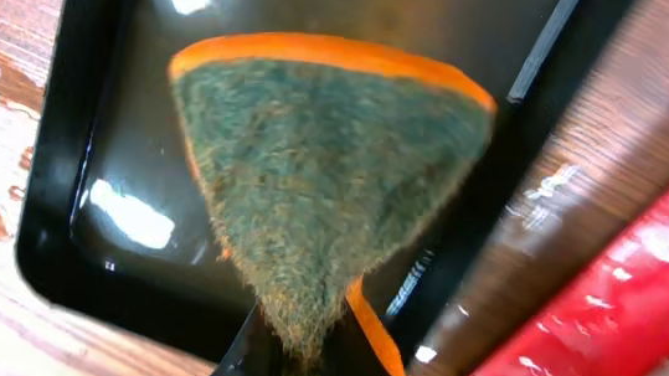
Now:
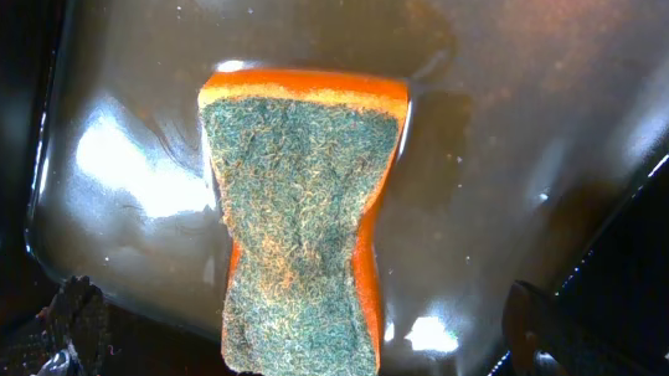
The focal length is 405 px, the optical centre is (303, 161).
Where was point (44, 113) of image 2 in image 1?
[89, 142]
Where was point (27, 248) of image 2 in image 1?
[70, 236]
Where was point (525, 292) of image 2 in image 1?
on the gripper
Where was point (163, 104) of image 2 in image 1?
[169, 135]
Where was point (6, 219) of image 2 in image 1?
[61, 213]
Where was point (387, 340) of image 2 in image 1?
hidden
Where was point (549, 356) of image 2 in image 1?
on the gripper
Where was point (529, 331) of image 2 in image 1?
on the gripper
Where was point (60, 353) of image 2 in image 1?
on the gripper
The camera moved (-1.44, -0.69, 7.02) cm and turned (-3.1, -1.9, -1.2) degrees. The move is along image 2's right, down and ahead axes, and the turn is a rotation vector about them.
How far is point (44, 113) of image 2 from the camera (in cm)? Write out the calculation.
In image 1: (89, 142)
Lens distortion: small
With the camera's turn undone = (89, 142) rotated by (3.1, 1.9, 1.2) degrees = (106, 116)
Parallax in x = 106 - 44 = 62 px
Pixels from centre = 106 - 303 = -197 px
Depth = (focal length · move right - pixels from centre · move ahead) / parallax = (405 · (-1.44) - (-197) · 7.02) / 62 = (-583.2 - (-1382.94)) / 62 = 799.74 / 62 = 12.9 cm
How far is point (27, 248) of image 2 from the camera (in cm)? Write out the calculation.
In image 1: (70, 236)
Lens distortion: small
With the camera's turn undone = (70, 236) rotated by (3.1, 1.9, 1.2) degrees = (88, 208)
Parallax in x = 88 - 27 = 61 px
Pixels from centre = 88 - 303 = -215 px
Depth = (focal length · move right - pixels from centre · move ahead) / parallax = (405 · (-1.44) - (-215) · 7.02) / 61 = (-583.2 - (-1509.3)) / 61 = 926.1 / 61 = 15.2 cm
